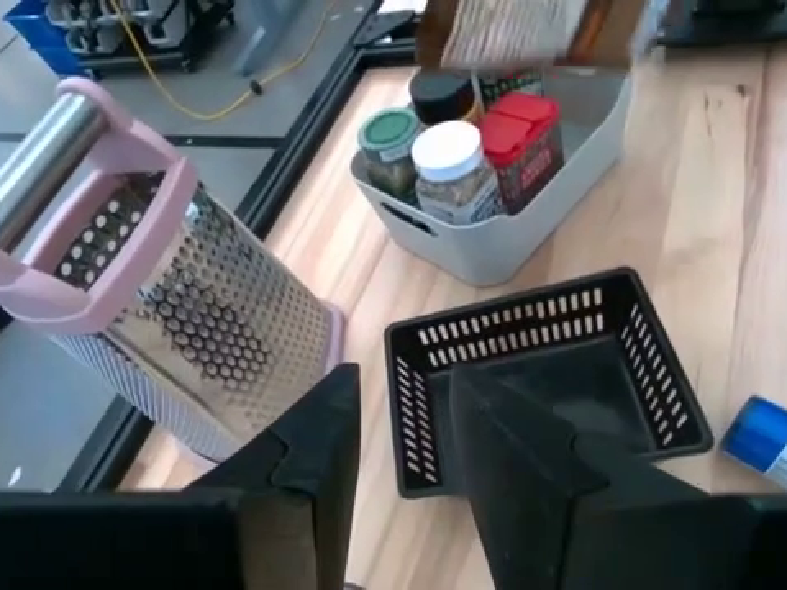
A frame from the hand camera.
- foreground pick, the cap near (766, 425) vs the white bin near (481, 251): The cap
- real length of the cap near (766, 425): 3 centimetres
